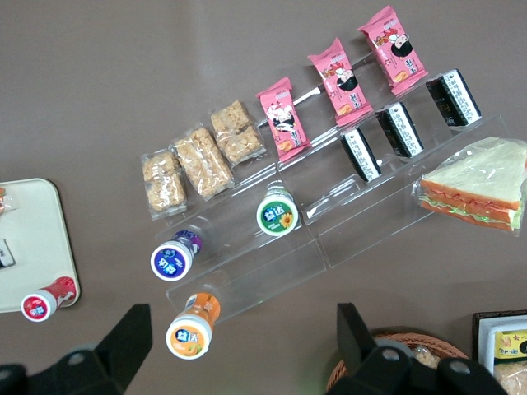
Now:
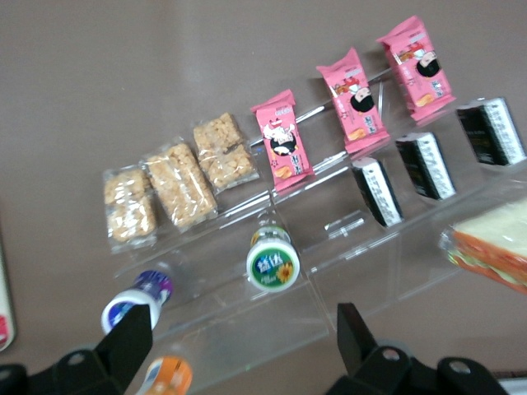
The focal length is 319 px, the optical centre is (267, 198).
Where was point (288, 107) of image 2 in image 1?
[286, 91]
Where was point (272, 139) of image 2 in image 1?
[274, 119]
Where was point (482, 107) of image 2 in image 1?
[441, 78]
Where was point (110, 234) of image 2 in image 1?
[150, 205]
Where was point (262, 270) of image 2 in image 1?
[268, 218]
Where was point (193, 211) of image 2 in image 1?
[214, 182]
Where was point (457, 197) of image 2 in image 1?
[424, 154]
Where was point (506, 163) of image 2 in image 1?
[466, 123]
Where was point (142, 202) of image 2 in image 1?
[173, 178]
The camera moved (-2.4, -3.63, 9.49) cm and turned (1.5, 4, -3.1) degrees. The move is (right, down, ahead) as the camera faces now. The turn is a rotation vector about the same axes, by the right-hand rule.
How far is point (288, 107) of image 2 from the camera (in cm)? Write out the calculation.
Same point in image 1: (286, 91)
Lens distortion: small
Corrected for the turn = (286, 91) rotated by (-1.5, -4, 3.1) degrees = (269, 101)
Disparity in x = 269 - 288 = -19 px
Pixels from centre = 269 - 267 = 2 px
Depth = (focal length · move right - pixels from centre · move ahead) / disparity = (319 · (-2.4) - 2 · 9.49) / (-19) = (-765.6 - 18.98) / (-19) = -784.58 / (-19) = 41.3 cm
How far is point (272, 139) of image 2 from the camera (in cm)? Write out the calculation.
Same point in image 1: (274, 119)
Lens distortion: small
Corrected for the turn = (274, 119) rotated by (-1.5, -4, 3.1) degrees = (256, 128)
Disparity in x = 256 - 272 = -16 px
Pixels from centre = 256 - 267 = -11 px
Depth = (focal length · move right - pixels from centre · move ahead) / disparity = (319 · (-2.4) - (-11) · 9.49) / (-16) = (-765.6 - (-104.39)) / (-16) = -661.21 / (-16) = 41.3 cm
